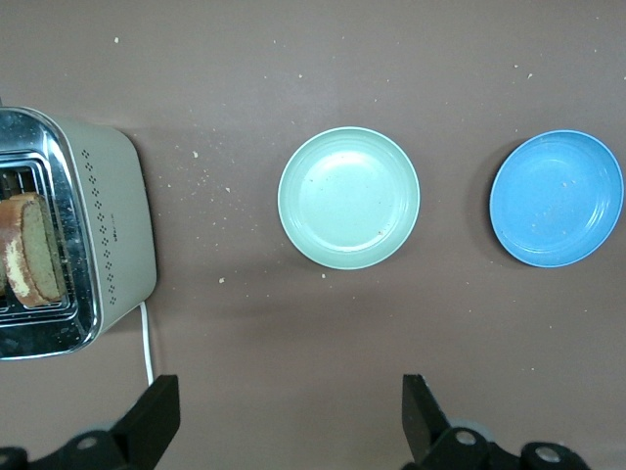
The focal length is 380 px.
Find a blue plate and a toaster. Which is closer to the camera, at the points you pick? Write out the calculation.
Blue plate: pixel (558, 193), depth ≈ 55.6 cm
Toaster: pixel (81, 165), depth ≈ 37.6 cm
Depths: 37.6 < 55.6
Answer: toaster
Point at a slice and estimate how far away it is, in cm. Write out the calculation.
Location: (31, 261)
Edge pixels: (15, 195), (41, 304)
Span in the image = √((41 − 15)² + (304 − 195)²) = 112 px
Actual span ≈ 10.1 cm
Distance from the camera = focal length × actual span ÷ span in the image = 380 × 10.1 ÷ 112 = 34.3 cm
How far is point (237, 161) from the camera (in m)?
0.538
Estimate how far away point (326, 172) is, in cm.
54.0
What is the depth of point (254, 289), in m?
0.571
